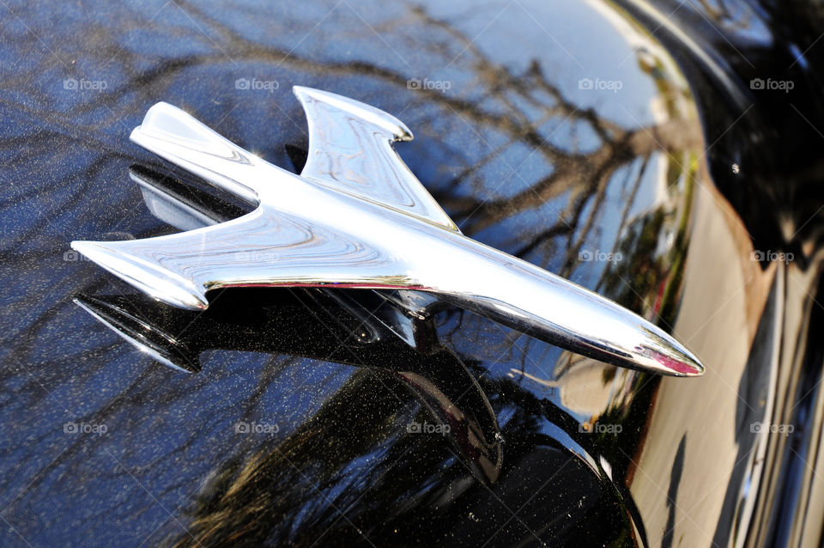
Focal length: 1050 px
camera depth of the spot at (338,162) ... 24.5 inches.
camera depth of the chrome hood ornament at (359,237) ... 22.3 inches.
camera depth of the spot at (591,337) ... 21.2 inches.
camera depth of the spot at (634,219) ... 26.2 inches.
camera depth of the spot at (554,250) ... 25.2 inches.
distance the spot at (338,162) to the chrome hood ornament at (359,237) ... 2.9 inches.
